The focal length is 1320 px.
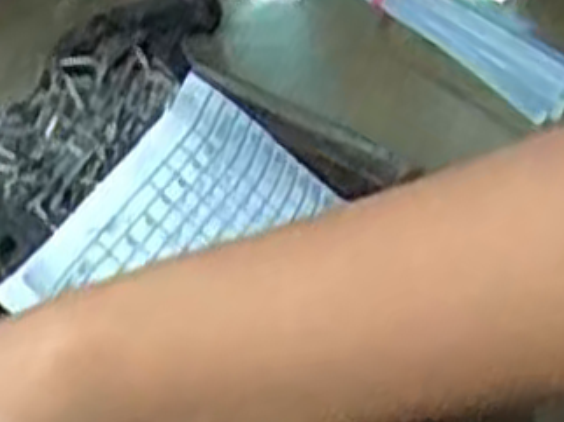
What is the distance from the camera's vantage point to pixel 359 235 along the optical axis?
0.299 meters

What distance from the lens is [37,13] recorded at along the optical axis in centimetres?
69.0

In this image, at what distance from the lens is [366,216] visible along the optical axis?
30.2 centimetres

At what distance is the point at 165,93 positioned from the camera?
399 mm

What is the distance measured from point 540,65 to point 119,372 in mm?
303

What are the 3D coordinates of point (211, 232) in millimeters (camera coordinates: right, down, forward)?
(-20, 6, 376)

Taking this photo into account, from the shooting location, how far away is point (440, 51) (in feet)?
1.913

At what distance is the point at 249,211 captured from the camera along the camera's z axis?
38.3 cm

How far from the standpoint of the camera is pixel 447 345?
300mm

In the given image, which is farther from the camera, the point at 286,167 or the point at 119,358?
the point at 286,167

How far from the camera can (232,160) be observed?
15.23 inches

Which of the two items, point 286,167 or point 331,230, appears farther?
point 286,167

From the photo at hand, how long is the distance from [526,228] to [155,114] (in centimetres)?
14.2

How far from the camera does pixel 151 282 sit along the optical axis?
0.303 meters

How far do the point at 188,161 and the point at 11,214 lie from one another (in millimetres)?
50

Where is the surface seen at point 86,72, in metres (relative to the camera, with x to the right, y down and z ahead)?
(-0.058, -0.042, 0.404)

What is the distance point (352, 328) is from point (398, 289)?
0.014 meters

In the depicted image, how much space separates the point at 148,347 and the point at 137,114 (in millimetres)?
112

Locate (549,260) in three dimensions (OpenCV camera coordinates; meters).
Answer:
(0.060, 0.011, 0.291)
